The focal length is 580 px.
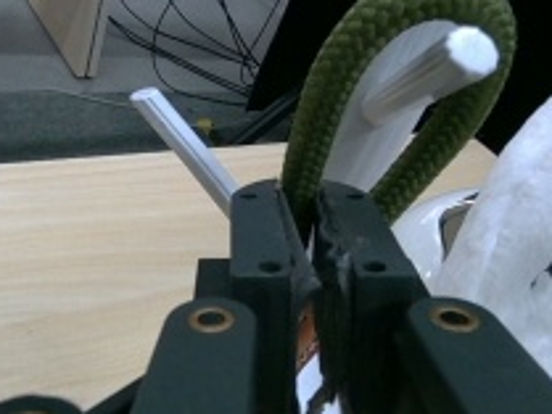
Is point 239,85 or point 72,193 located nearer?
point 72,193

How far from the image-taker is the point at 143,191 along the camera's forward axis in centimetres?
37.4

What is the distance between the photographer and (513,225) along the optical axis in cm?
21.9

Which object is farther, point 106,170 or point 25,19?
point 25,19

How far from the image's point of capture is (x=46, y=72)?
1645 mm

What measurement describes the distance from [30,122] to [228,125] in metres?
0.58

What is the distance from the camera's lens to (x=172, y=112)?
0.476ft

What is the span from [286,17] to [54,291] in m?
1.31

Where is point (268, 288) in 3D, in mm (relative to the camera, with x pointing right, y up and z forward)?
(-1, -11, 81)

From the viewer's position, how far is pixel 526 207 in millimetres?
218

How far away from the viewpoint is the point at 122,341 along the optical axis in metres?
0.28

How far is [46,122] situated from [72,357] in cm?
134.4

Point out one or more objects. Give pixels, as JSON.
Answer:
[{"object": "short white peg", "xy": [431, 69]}]

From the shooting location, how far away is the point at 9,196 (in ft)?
1.07

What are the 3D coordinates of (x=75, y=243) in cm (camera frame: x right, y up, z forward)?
(-11.3, -2.1, 31.7)

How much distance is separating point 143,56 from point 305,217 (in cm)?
193.2

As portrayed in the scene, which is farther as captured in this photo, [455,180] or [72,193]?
[455,180]

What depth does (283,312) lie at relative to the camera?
8.1 centimetres
